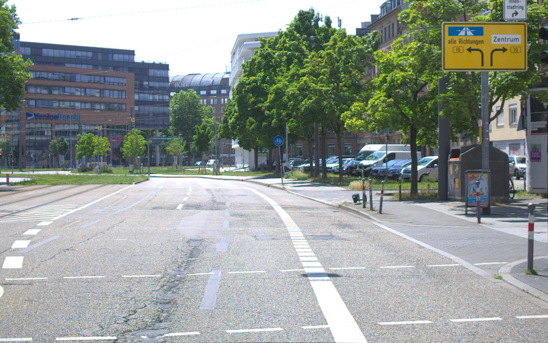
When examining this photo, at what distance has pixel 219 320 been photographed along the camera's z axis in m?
9.40

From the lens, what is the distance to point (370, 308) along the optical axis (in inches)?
394

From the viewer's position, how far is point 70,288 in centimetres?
1136

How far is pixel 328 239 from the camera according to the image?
18474 millimetres

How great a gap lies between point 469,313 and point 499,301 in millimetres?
799

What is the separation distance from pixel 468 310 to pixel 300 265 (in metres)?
4.18

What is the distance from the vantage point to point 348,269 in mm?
13314

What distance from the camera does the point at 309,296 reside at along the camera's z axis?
35.3ft

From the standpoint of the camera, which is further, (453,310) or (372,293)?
(372,293)

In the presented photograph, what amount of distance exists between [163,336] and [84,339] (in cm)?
70

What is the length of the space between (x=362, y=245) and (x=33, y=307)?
808 centimetres

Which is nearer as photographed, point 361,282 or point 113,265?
point 361,282

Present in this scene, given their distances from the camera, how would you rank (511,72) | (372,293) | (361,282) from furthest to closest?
(511,72) → (361,282) → (372,293)

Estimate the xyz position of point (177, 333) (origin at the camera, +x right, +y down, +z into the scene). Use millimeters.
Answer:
(-843, 1459, 8719)

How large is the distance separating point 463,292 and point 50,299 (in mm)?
4634

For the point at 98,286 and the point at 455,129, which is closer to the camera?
the point at 98,286

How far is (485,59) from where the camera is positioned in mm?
25106

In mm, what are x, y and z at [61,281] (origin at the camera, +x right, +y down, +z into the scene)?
(-2577, 1377, 11963)

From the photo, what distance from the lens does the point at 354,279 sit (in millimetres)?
12243

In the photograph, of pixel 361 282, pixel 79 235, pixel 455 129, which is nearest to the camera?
pixel 361 282

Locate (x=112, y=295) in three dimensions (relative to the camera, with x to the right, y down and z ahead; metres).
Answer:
(-1.82, 1.43, 11.09)

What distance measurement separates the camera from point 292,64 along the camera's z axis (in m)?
66.2

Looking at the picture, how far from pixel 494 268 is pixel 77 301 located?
5879 mm
